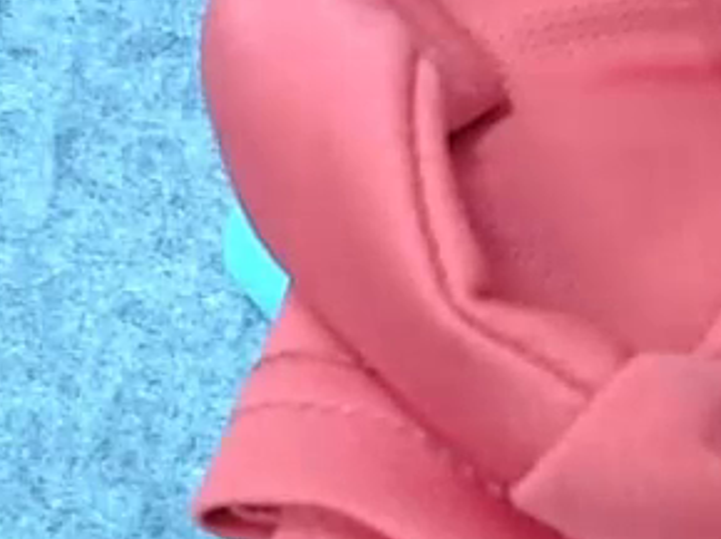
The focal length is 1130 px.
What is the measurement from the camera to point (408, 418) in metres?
0.10

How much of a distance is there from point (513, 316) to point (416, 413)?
0.049 feet

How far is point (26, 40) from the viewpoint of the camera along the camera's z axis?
0.19 metres

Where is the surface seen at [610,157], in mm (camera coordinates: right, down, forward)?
(26, -11, 117)

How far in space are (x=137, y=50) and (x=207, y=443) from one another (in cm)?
6.5

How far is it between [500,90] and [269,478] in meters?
0.05

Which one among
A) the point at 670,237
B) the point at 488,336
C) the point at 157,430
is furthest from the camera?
the point at 157,430

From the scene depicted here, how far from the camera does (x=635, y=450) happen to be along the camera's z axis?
8.1 cm

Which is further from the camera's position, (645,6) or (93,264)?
(93,264)

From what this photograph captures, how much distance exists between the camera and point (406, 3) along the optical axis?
0.12 meters

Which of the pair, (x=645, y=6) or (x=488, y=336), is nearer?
(x=488, y=336)

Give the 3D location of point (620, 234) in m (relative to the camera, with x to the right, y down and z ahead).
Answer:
(0.026, -0.003, 0.113)

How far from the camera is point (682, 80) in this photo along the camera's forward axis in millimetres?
120

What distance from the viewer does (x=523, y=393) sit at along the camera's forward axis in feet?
0.28

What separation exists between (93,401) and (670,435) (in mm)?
103

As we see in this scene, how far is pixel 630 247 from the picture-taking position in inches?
4.42

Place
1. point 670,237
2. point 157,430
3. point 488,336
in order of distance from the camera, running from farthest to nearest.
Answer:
point 157,430 > point 670,237 > point 488,336

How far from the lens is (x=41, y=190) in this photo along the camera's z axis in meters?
0.18

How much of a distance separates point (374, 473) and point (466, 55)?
0.05 m

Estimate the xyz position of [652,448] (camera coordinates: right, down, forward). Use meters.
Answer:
(0.021, 0.013, 0.081)

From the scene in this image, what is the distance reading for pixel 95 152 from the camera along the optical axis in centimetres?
17.8

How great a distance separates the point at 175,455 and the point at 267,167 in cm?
6.8

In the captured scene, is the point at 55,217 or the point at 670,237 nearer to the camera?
the point at 670,237
